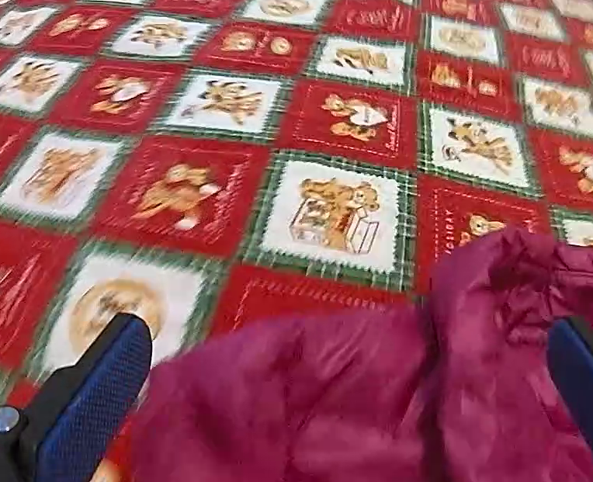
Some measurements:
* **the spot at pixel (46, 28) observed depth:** 40.1 cm
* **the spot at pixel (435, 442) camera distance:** 15.5 cm
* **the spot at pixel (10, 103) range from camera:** 32.4 cm
